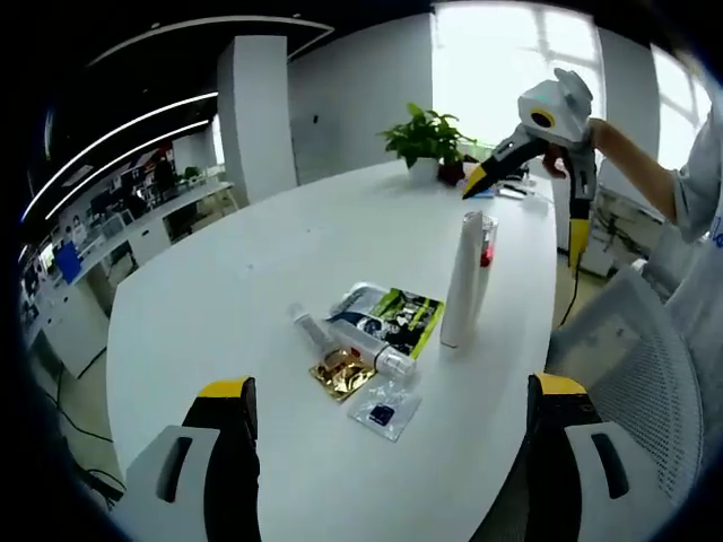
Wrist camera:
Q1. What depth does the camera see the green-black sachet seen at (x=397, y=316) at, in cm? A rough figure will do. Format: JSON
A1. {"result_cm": 35}

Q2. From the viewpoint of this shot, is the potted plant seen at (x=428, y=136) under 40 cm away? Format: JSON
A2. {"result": false}

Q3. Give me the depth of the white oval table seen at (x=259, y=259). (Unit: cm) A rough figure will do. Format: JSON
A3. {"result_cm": 52}

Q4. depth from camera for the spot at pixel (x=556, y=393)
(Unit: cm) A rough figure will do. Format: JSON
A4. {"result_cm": 7}

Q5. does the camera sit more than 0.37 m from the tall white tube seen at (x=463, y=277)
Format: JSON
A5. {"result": false}

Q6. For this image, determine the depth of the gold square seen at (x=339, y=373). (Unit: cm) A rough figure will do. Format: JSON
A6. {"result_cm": 27}

